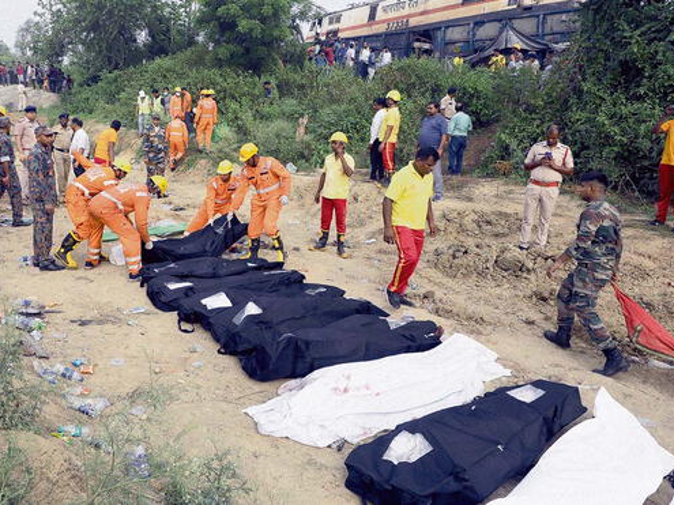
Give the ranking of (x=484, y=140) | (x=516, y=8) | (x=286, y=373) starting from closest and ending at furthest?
1. (x=286, y=373)
2. (x=484, y=140)
3. (x=516, y=8)

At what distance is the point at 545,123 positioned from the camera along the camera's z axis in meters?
11.6

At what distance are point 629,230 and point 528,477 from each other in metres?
6.41

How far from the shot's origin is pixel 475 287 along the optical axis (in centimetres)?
712

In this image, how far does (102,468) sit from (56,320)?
311 centimetres

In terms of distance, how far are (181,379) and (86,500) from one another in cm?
191

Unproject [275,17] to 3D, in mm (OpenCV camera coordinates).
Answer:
(-2018, -7768, 19793)

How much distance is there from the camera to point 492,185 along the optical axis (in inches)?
427

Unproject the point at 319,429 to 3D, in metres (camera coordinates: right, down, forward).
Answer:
(-0.11, 1.13, 3.84)

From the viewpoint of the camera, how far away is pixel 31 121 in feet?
32.6

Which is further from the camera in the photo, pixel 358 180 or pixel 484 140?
pixel 484 140

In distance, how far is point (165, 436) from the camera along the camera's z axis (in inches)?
146

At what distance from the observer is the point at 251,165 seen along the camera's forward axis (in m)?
7.28

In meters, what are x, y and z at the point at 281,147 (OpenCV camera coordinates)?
(-1.27, -2.39, 13.67)

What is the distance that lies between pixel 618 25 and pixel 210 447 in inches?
416

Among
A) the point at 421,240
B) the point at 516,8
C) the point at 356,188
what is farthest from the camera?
the point at 516,8

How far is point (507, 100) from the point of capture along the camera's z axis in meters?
13.6

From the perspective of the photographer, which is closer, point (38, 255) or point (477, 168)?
point (38, 255)

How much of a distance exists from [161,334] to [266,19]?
656 inches

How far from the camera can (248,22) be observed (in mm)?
19178

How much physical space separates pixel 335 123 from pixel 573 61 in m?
5.38

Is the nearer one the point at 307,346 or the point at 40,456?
the point at 40,456

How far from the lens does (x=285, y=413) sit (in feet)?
13.1
